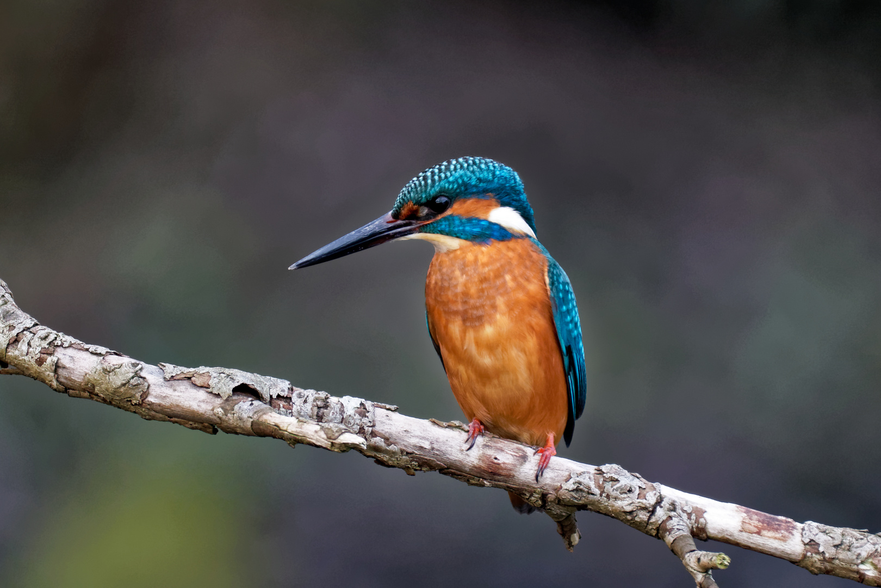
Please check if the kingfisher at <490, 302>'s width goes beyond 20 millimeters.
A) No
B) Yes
B)

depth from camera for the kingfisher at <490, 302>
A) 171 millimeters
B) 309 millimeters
B)

